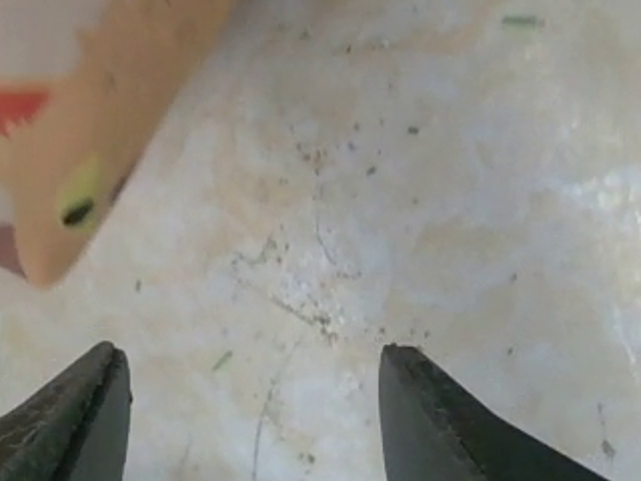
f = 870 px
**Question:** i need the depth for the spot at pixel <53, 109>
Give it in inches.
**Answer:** Looking through the camera, the spot at pixel <53, 109> is about 7.9 inches away.

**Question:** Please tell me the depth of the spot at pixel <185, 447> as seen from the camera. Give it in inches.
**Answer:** The spot at pixel <185, 447> lies at roughly 16.0 inches from the camera.

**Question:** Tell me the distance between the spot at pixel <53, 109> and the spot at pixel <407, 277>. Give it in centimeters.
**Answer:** Going straight from the spot at pixel <53, 109> to the spot at pixel <407, 277> covers 16.4 centimeters.

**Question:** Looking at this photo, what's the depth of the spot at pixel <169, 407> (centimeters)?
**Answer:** Measured from the camera, the spot at pixel <169, 407> is 40.2 centimeters away.

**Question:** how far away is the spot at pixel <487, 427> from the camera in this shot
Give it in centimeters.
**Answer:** The z-distance from the camera to the spot at pixel <487, 427> is 10.5 centimeters.

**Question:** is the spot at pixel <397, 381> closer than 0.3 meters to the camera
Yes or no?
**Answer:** yes

